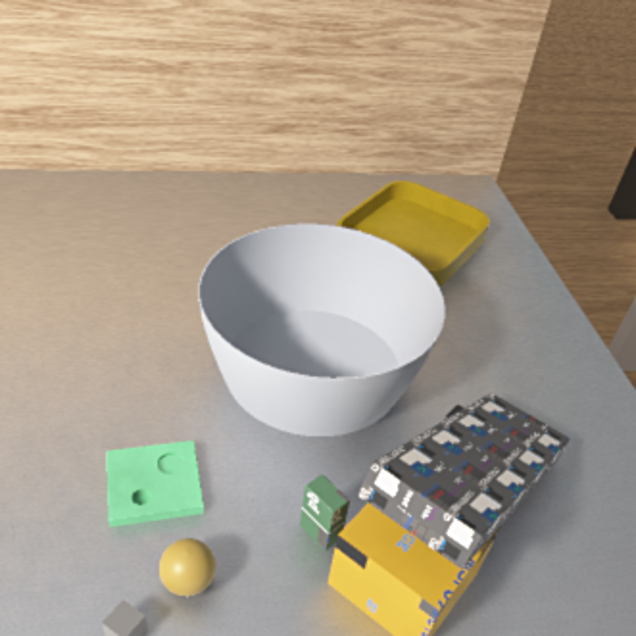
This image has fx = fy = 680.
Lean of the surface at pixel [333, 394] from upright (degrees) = 9
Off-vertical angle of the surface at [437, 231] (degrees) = 90
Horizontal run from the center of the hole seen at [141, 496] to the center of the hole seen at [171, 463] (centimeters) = 4.1
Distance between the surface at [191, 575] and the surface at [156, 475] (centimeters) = 11.6
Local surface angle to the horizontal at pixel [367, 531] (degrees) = 0
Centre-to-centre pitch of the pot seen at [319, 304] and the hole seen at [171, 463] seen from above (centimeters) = 18.9
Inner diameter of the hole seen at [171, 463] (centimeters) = 2.4
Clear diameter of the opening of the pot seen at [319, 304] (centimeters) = 22.9
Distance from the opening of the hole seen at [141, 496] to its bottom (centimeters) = 0.9
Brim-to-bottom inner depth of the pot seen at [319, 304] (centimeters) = 9.9
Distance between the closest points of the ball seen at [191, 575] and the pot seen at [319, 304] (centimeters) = 13.8
